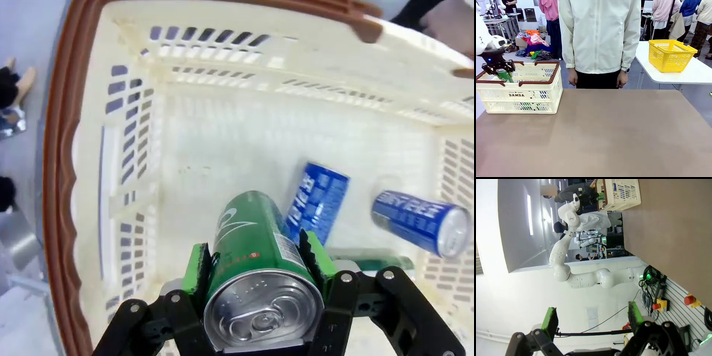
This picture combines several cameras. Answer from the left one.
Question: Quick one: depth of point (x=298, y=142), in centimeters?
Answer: Approximately 31.4 cm.

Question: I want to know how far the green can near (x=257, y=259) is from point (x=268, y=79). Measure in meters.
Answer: Approximately 0.194 m.

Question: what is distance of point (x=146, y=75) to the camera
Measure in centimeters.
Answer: Approximately 22.7 cm.

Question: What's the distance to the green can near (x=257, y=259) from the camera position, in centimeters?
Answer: Approximately 10.6 cm.

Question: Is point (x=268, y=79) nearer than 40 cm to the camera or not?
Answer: Yep.

